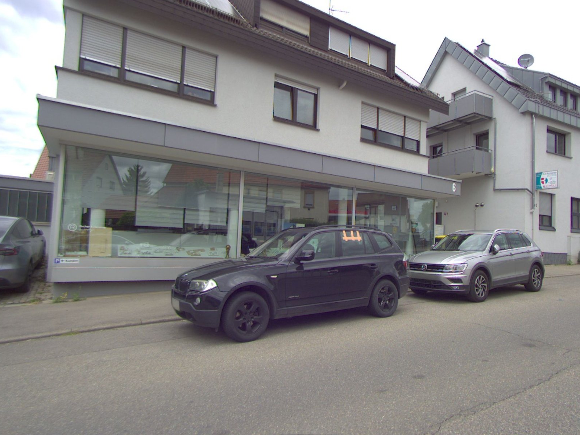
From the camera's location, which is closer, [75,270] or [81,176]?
[75,270]

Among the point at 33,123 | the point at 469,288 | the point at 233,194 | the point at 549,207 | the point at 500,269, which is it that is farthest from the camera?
the point at 549,207

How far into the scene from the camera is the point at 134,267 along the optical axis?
28.2ft

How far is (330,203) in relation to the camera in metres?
20.3

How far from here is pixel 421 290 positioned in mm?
9229

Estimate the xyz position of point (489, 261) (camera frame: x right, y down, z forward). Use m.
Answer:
(4.71, 1.00, 8.19)

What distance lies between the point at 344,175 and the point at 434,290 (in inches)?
160

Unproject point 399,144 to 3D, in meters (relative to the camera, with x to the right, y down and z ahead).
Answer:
(4.34, -2.77, 13.97)

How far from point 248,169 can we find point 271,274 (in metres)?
5.22

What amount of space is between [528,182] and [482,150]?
263cm

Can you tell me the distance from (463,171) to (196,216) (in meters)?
14.8

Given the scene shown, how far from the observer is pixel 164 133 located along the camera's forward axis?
8.11 m

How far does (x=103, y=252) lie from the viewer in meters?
8.55

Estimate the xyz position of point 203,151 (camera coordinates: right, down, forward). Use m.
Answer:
(-2.05, -1.51, 8.58)

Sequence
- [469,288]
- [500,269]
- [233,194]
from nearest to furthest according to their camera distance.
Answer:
[469,288] → [500,269] → [233,194]

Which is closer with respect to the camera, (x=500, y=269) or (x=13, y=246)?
(x=13, y=246)

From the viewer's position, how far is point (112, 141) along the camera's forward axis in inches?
322

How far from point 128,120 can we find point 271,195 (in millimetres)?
4514

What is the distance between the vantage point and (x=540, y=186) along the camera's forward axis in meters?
17.1

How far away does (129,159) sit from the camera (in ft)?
29.8

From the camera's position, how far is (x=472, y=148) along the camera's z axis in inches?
693

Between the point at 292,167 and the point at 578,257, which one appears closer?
the point at 292,167

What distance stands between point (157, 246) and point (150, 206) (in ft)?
3.32
